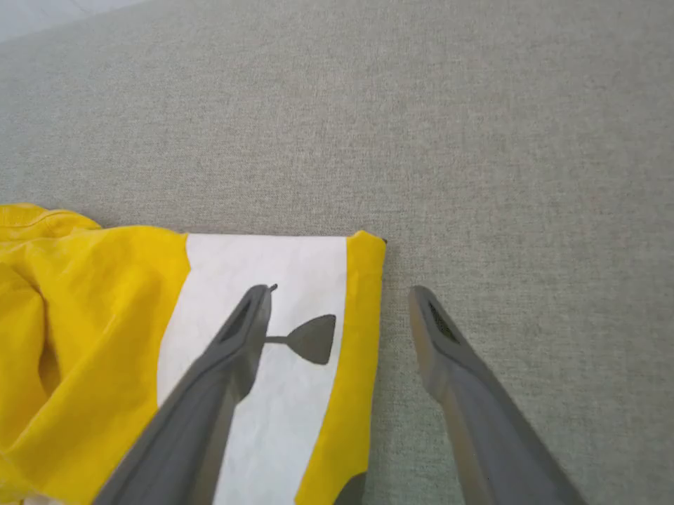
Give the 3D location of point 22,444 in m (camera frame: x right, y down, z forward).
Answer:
(-0.109, 0.067, 0.116)

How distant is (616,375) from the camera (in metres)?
0.129

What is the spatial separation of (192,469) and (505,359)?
0.123 m

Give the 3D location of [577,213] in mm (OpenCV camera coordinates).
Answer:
(107, -17, 152)

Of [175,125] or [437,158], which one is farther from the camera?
[175,125]

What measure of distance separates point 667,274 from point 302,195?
0.542ft

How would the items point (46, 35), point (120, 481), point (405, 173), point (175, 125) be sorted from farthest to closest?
point (46, 35) → point (175, 125) → point (405, 173) → point (120, 481)

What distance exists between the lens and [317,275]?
0.486 feet

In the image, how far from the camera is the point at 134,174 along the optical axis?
214 millimetres

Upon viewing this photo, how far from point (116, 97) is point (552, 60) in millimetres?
292

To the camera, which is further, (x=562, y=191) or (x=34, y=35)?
(x=34, y=35)

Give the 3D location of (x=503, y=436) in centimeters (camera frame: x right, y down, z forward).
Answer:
(3.0, 3.4, 6.2)

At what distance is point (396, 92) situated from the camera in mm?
198

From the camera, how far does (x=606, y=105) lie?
169 mm

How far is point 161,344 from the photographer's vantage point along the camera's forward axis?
15.0 cm

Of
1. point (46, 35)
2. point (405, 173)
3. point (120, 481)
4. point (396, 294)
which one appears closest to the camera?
point (120, 481)

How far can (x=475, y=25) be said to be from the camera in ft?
0.692

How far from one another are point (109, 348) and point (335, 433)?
0.311ft

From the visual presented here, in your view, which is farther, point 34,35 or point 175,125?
point 34,35

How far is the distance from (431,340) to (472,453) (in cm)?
2.8

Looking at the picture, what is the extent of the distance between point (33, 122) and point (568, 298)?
1.242 feet

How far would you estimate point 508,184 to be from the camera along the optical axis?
163mm

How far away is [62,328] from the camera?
15.0 cm
